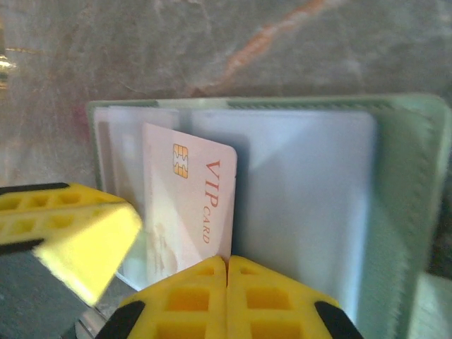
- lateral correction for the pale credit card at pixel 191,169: Left.
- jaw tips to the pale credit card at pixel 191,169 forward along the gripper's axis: 1.8 cm.
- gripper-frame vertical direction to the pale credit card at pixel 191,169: Up.
